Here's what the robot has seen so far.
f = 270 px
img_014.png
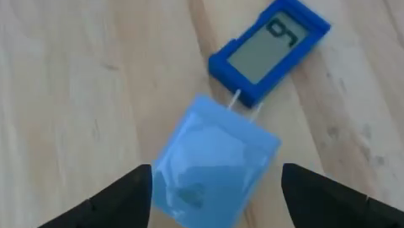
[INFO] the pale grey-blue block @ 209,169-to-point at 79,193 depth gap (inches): 0.9
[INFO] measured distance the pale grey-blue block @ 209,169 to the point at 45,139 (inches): 3.9
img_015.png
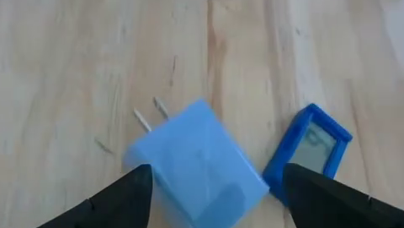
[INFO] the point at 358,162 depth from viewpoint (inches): 7.6
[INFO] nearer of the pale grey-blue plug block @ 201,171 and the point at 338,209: point at 338,209
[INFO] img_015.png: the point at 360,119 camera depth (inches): 8.3
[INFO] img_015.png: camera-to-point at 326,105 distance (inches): 8.0
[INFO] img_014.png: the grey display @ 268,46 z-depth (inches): 6.0
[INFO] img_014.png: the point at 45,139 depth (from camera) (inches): 5.9
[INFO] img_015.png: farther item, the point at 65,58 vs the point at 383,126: point at 383,126
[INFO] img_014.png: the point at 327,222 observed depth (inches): 3.0
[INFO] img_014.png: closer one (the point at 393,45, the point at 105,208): point at 105,208
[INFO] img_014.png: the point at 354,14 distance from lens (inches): 6.8
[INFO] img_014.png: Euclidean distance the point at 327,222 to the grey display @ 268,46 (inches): 4.0
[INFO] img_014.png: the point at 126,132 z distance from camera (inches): 6.0
